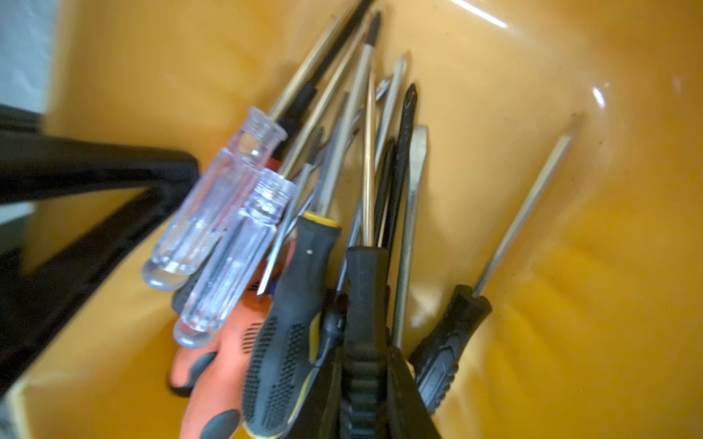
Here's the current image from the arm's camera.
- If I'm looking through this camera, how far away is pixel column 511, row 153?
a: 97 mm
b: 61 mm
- a: 97 mm
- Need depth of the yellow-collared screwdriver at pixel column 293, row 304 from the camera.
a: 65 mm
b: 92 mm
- b: 92 mm
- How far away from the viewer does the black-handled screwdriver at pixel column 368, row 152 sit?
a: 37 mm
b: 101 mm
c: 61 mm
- b: 101 mm
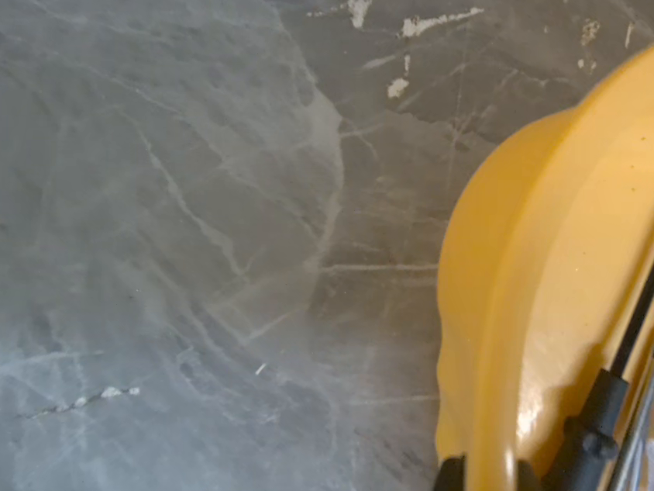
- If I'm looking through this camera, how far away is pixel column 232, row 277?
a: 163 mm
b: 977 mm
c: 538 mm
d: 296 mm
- a: 163 mm
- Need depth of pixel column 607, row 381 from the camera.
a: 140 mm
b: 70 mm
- a: 140 mm
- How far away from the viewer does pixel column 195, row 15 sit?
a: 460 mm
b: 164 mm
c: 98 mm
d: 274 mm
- b: 164 mm
